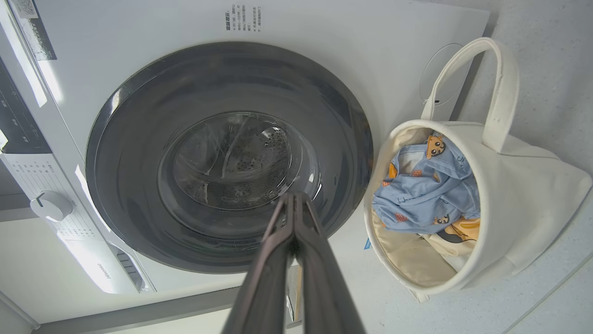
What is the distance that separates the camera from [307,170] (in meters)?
0.451

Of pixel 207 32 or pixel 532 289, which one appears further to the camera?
pixel 532 289

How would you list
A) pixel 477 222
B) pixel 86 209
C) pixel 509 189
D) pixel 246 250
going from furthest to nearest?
pixel 246 250 → pixel 86 209 → pixel 477 222 → pixel 509 189

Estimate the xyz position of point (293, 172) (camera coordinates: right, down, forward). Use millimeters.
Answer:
(-4, 14, 468)

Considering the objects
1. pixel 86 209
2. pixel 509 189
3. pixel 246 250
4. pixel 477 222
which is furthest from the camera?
pixel 246 250

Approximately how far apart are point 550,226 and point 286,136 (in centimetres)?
41.0

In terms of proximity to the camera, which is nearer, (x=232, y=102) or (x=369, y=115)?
(x=232, y=102)

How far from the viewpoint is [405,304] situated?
23.75 inches

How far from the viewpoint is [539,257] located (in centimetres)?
32.3

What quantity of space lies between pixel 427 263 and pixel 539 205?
0.638 ft

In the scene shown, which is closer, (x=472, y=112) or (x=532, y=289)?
(x=532, y=289)

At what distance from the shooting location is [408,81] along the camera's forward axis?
0.378m

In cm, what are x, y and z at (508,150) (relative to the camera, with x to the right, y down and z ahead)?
(25.7, -1.9, 26.6)

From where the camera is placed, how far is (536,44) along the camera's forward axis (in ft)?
1.052

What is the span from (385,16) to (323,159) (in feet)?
0.757

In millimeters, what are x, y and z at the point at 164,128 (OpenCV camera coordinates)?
(-182, -52, 316)

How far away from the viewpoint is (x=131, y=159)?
0.320 metres

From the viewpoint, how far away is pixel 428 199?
0.320 m

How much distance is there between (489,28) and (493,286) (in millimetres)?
446

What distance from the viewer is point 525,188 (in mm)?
265

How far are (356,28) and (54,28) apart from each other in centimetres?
37.3

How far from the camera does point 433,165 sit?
31.9cm

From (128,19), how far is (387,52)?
1.140 feet
